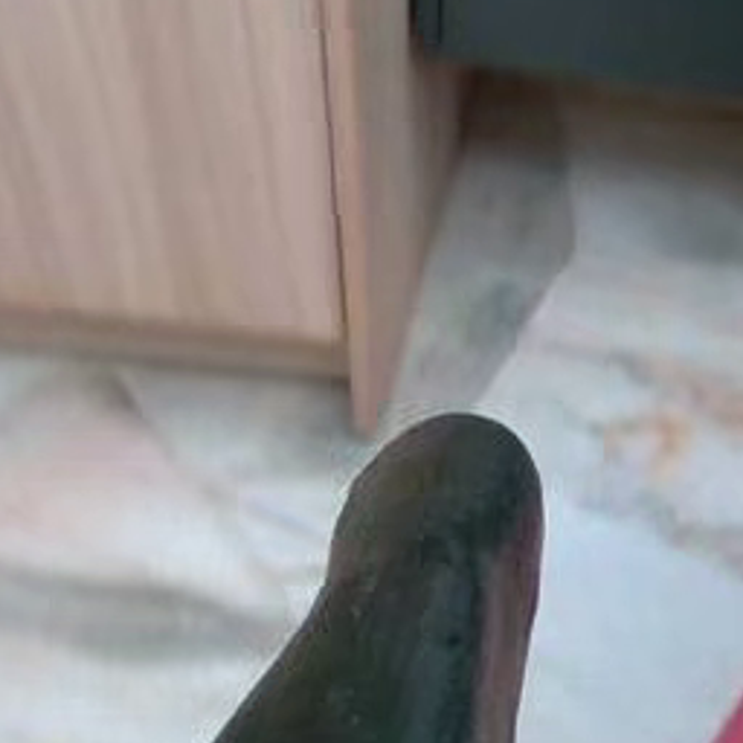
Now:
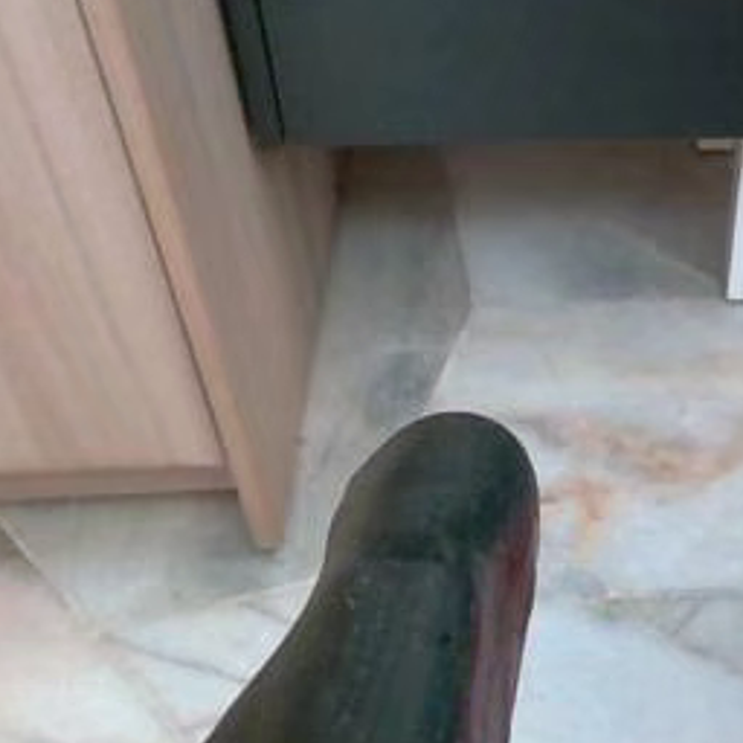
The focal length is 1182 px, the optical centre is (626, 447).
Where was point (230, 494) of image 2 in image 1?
[339, 381]
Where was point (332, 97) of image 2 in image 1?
[491, 21]
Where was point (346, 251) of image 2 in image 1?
[463, 184]
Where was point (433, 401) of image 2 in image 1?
[529, 331]
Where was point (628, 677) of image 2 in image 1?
[687, 595]
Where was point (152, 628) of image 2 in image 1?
[251, 487]
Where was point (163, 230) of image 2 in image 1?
[336, 105]
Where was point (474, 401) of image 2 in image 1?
[569, 334]
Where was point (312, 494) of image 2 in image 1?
[410, 393]
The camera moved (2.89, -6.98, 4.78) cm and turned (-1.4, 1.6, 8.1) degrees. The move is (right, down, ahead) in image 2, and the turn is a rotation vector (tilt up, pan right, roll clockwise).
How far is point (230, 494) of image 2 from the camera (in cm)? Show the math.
Same point in image 1: (339, 381)
Lens distortion: small
Without the rotation = (339, 381) rotated by (1.4, -1.6, -8.1) degrees = (295, 395)
Parallax in y = 395 - 494 = -99 px
Pixels from centre = 395 - 447 = -52 px
Depth = (focal length · move down - pixels from centre · move ahead) / parallax = (1182 · (-6.98) - (-52) · 4.78) / (-99) = (-8250.36 - (-248.56)) / (-99) = -8001.8 / (-99) = 80.8 cm
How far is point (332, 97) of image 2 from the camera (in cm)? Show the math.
Same point in image 1: (491, 21)
Lens distortion: small
Without the rotation = (491, 21) rotated by (1.4, -1.6, -8.1) degrees = (395, 12)
Parallax in y = 12 - 97 = -85 px
Pixels from centre = 12 - 447 = -435 px
Depth = (focal length · move down - pixels from centre · move ahead) / parallax = (1182 · (-6.98) - (-435) · 4.78) / (-85) = (-8250.36 - (-2079.3)) / (-85) = -6171.06 / (-85) = 72.6 cm
